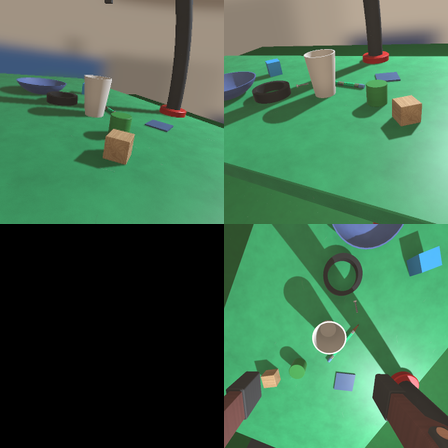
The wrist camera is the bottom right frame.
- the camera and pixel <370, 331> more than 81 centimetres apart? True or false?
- false
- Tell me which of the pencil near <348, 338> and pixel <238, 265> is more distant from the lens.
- That's pixel <238, 265>.
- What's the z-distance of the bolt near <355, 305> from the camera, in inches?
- 14.4 inches from the camera.
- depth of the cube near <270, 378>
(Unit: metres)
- The camera is 0.361 metres from the cube near <270, 378>.
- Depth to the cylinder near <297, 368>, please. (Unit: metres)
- The cylinder near <297, 368> sits about 0.353 metres away.
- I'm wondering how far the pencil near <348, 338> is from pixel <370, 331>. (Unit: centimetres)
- ~7.0 centimetres
